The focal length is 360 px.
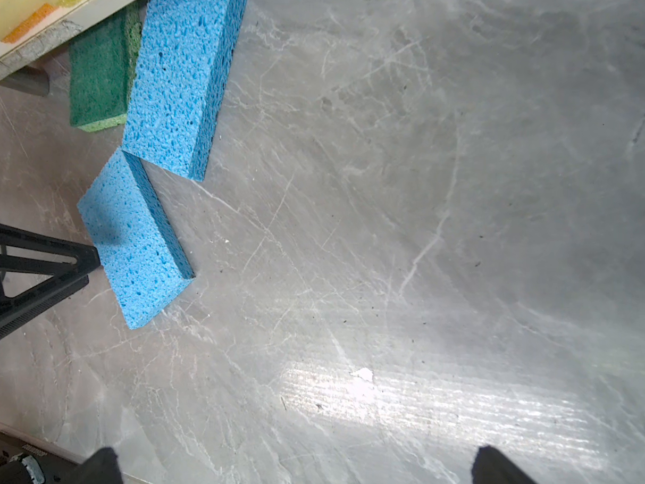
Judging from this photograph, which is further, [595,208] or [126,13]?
[126,13]

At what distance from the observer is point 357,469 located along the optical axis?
22.1cm

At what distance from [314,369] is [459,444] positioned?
0.091 m

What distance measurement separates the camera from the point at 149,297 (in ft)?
0.893

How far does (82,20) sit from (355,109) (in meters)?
0.187

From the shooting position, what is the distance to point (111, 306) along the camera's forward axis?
31.4cm

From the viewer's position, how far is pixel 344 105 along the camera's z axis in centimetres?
21.9

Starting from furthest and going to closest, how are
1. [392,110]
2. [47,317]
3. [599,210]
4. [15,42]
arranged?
[47,317], [15,42], [392,110], [599,210]

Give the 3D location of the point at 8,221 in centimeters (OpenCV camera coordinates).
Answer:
(-36.0, -2.2, 38.4)

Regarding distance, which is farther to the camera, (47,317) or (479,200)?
(47,317)

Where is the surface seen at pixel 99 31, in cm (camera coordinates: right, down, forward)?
(-17.7, -15.4, 27.7)

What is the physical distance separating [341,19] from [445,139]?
0.302 feet

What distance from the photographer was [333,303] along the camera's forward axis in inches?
8.87

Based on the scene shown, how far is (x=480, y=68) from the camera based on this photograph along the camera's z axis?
0.191 m

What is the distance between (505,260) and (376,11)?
0.477 ft

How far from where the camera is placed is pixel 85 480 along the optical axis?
74 millimetres

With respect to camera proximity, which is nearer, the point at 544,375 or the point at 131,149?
the point at 544,375

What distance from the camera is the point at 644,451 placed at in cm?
16.7

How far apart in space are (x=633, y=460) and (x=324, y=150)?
0.209 m

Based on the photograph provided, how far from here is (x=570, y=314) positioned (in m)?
0.177

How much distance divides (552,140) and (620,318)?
8.1cm

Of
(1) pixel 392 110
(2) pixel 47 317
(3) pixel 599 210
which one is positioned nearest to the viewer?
(3) pixel 599 210

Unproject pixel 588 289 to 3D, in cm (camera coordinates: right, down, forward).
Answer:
(12.2, 2.1, 17.5)
